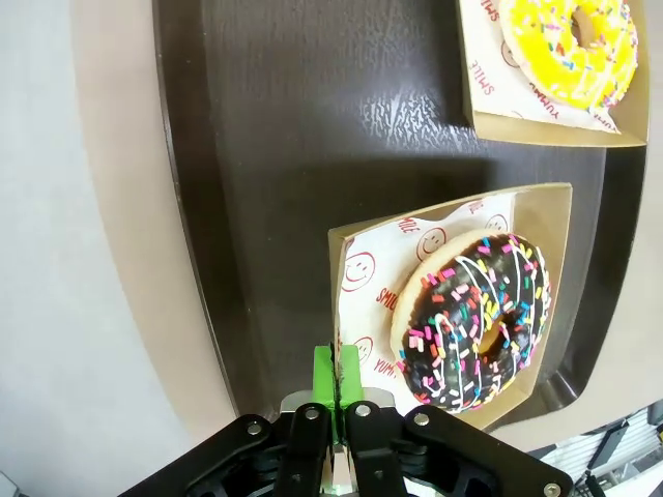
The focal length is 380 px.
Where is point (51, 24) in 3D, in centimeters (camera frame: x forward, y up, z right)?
(15.6, 14.6, -17.8)

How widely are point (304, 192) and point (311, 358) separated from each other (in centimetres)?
11.9

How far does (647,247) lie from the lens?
0.234m

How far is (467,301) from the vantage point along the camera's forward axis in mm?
155

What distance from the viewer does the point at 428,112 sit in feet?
0.622

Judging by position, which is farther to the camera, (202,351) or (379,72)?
(202,351)

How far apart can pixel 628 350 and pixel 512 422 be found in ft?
0.495

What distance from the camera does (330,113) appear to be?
18.9 cm

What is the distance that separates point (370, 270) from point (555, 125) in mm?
138

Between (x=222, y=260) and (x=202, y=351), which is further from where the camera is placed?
(x=202, y=351)

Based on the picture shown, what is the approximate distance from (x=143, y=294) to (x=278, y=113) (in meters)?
0.151

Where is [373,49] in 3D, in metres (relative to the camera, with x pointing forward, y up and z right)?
(0.175, 0.107, 0.022)

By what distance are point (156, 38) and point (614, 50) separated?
237 mm

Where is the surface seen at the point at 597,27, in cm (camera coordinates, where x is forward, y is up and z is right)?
(13.6, 12.1, 14.2)

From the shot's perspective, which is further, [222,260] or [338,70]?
[222,260]

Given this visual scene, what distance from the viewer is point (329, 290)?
23.3 cm

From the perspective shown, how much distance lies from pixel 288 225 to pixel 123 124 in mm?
117

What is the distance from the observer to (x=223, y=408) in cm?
28.0

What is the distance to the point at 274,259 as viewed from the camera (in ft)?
0.732

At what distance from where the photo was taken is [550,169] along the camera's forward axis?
0.204m

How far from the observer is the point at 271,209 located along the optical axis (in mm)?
210
